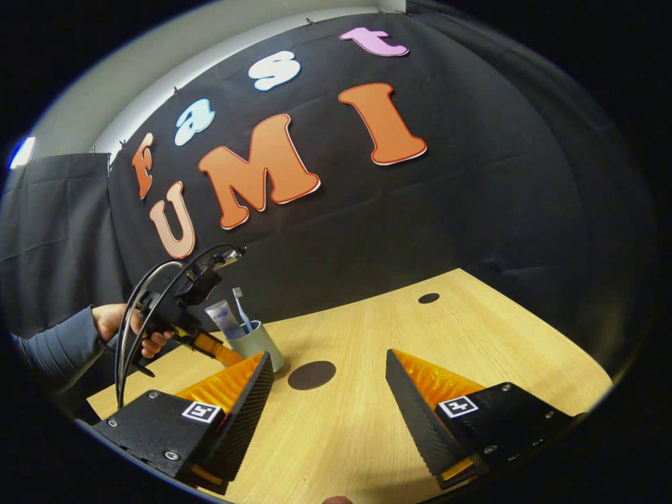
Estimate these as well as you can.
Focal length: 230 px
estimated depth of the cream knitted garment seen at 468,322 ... cream knitted garment not visible
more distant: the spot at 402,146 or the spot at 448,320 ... the spot at 402,146
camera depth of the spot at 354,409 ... 21.6cm
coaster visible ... 1
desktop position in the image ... 433,336
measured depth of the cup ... 34.2cm
